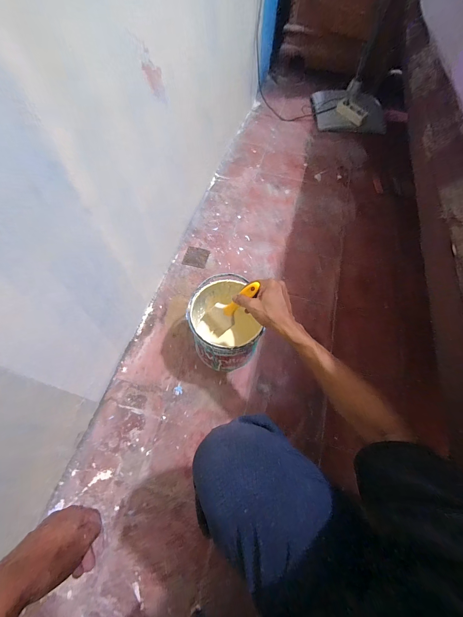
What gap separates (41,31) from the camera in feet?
1.002

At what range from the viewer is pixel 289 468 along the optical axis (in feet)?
1.030

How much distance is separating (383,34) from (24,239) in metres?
1.631

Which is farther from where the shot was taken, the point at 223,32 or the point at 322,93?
the point at 322,93

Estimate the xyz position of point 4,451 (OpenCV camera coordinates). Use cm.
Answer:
(-35.1, 22.1, 39.9)

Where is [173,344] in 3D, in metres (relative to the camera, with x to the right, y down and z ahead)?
(-0.168, 0.104, 0.743)

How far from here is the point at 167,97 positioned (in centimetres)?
61.5

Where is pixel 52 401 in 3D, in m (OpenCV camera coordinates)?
(-0.328, 0.170, 0.473)

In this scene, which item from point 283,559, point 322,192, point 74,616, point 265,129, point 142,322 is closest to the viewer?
point 283,559

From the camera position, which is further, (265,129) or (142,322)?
(265,129)

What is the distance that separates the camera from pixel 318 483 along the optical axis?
0.317 meters

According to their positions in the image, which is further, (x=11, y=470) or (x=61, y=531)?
(x=11, y=470)

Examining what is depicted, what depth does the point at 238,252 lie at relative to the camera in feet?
2.996

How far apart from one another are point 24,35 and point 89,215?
222 mm

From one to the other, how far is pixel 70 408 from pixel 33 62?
1.839 ft

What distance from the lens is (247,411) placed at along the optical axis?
0.665 m

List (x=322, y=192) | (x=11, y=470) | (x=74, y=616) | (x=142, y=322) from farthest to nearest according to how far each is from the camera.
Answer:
(x=322, y=192) > (x=142, y=322) > (x=74, y=616) > (x=11, y=470)

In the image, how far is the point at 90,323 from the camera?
1.805 feet

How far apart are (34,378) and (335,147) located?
1.433m

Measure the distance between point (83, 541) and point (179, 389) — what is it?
15.46 inches

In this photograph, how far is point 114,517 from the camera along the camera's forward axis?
54.5cm

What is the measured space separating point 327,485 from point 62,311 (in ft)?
1.616

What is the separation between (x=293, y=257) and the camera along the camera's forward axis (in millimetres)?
911
